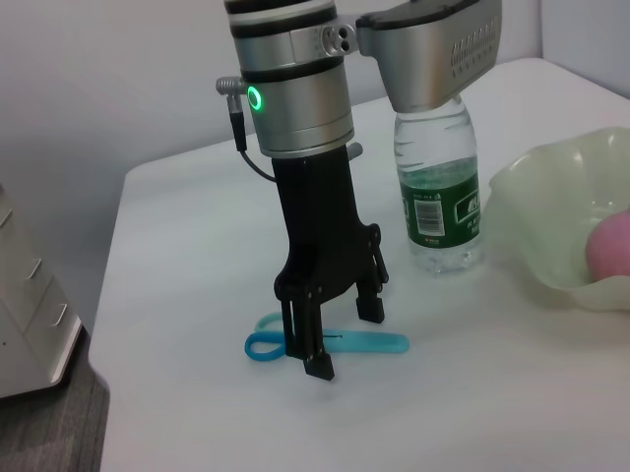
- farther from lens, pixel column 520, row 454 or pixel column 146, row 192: Pixel column 146, row 192.
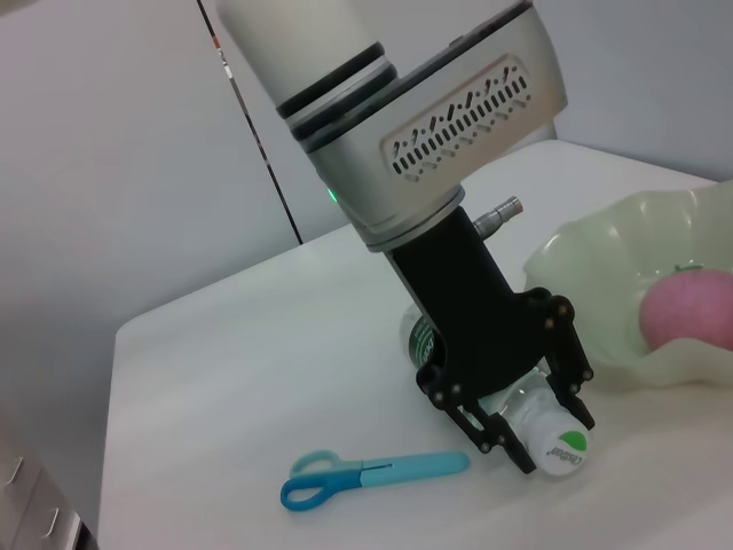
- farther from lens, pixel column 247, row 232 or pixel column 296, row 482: Pixel column 247, row 232.
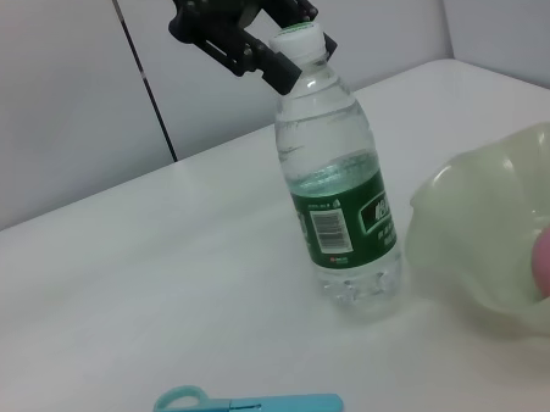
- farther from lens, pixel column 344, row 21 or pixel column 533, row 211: Pixel column 344, row 21.
